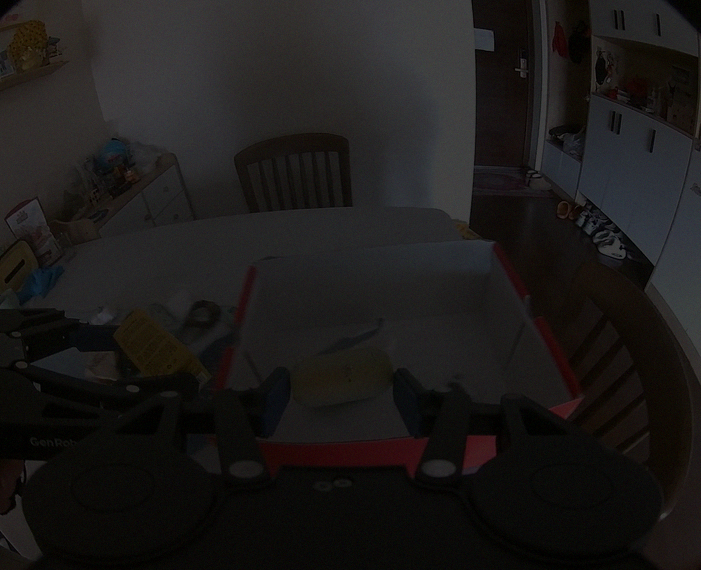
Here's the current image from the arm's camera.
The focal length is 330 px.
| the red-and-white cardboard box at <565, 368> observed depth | 21 cm |
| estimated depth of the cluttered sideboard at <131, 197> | 95 cm |
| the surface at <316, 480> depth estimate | 5 cm |
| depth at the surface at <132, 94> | 98 cm |
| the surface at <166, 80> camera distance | 97 cm |
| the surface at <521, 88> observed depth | 210 cm |
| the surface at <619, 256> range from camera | 151 cm |
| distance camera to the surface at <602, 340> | 113 cm |
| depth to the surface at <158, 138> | 115 cm |
